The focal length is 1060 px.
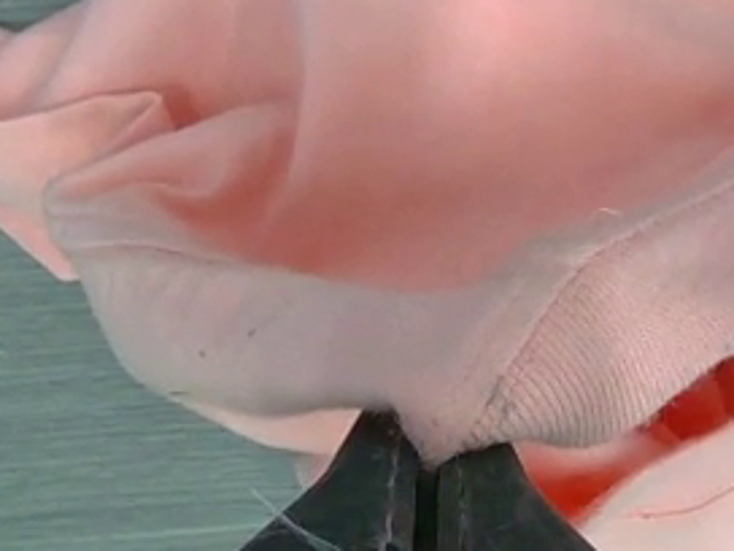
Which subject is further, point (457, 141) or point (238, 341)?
point (457, 141)

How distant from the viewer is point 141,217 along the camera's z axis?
8.19 inches

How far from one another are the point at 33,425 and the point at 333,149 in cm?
13.1

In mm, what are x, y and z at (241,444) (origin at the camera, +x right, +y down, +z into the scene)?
(-34, 47, 297)

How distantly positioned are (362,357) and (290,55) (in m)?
0.10

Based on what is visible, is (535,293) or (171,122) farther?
(171,122)

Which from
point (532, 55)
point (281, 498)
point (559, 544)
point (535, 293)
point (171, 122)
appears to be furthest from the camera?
point (281, 498)

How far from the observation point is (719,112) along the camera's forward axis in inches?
8.69

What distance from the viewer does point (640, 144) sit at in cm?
22.2

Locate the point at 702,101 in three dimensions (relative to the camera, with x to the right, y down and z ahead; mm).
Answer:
(71, -37, 221)

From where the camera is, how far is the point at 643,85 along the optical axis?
0.721ft

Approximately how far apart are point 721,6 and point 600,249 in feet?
0.34

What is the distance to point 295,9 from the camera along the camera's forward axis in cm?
22.1

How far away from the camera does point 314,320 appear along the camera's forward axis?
153 millimetres

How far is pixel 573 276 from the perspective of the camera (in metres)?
0.14

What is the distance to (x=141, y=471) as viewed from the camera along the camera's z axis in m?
0.30

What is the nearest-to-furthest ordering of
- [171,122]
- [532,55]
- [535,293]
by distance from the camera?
[535,293] → [532,55] → [171,122]

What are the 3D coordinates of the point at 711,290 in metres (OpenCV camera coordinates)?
(0.047, 0.002, 0.142)

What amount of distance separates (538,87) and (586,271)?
0.299 ft

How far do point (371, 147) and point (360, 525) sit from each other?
0.440ft

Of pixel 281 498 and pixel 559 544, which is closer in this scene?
pixel 559 544

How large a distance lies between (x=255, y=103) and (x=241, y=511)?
0.410 feet

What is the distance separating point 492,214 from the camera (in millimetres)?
222
